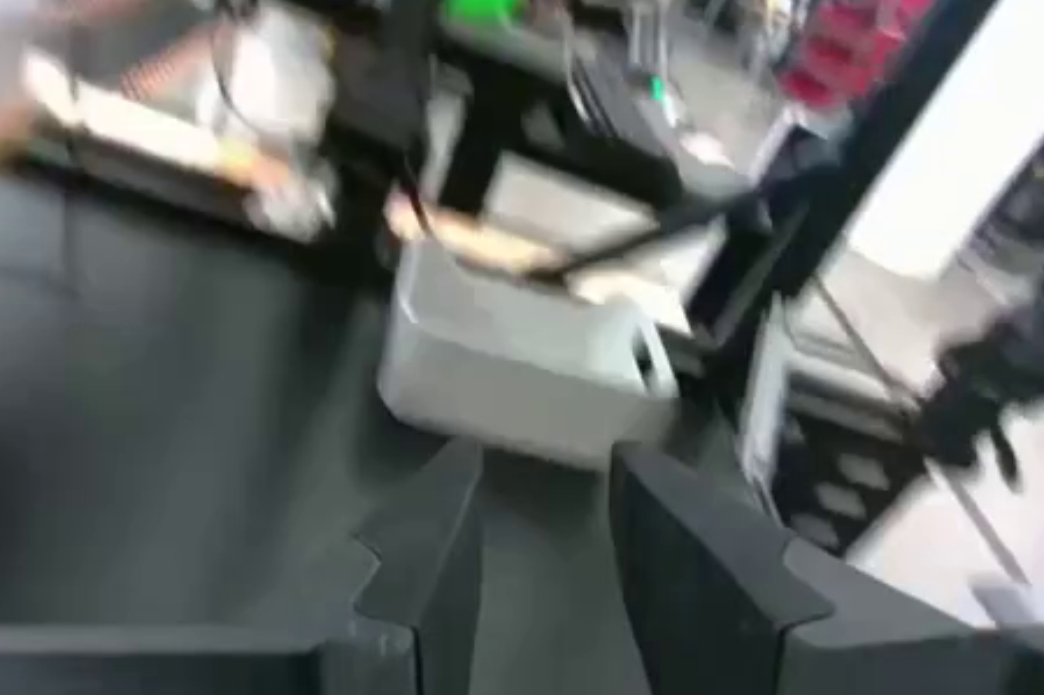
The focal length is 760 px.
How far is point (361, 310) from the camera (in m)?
0.59
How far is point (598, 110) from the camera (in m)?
1.01
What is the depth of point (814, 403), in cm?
70.7
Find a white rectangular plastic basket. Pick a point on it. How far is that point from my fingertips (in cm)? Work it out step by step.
Where the fingertips would meet: at (551, 471), depth ≈ 11.0 cm
White rectangular plastic basket: at (524, 368), depth ≈ 47.7 cm
Forward = object depth - fingertip depth = 47.7 - 11.0 = 36.7 cm
Right of the fingertips ≈ 1.7 cm
Down from the fingertips ≈ -0.1 cm
Straight-line distance = √(forward² + right² + down²) = √(36.7² + 1.7² + (-0.1)²) = 36.7 cm
